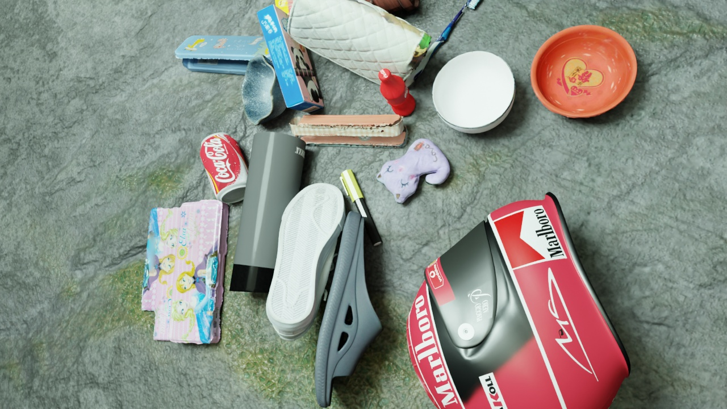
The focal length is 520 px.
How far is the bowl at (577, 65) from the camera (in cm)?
70.6
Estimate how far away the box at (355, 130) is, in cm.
81.3
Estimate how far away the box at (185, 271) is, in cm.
86.0
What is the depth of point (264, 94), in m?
0.817
